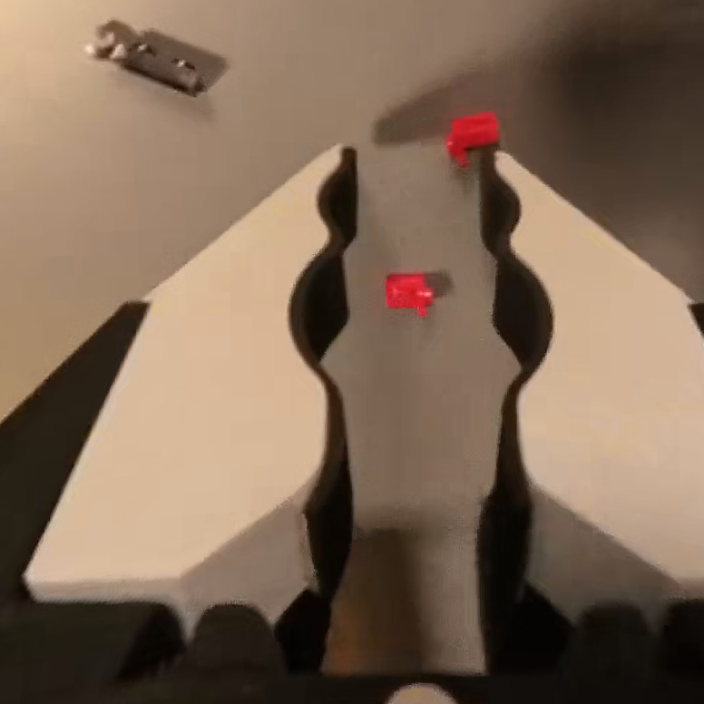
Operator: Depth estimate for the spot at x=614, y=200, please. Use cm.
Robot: About 15.8 centimetres.
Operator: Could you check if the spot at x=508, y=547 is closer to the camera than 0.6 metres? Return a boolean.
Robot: True
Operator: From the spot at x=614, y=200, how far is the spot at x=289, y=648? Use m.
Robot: About 0.154 metres.
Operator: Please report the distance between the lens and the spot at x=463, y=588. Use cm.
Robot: About 26.0 centimetres.
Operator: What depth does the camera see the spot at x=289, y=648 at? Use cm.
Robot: About 22.6 centimetres.
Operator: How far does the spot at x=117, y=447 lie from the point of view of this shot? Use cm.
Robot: About 8.1 centimetres.
